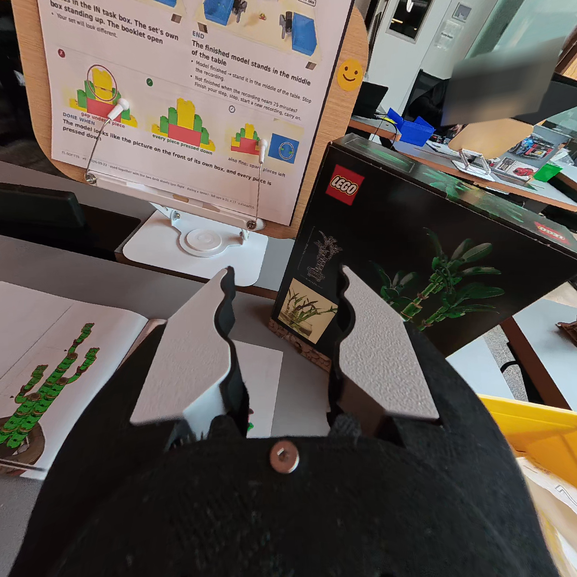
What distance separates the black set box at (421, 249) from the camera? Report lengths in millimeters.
Approximately 196 millimeters.
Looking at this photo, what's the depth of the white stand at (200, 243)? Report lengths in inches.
I'd say 17.2 inches.
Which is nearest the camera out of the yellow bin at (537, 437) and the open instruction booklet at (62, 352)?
The open instruction booklet, by the look of it.
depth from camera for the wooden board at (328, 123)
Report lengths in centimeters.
26.4 centimeters or so.
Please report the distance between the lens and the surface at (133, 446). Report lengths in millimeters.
Approximately 56 millimeters.
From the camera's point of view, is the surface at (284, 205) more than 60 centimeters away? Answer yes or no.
no
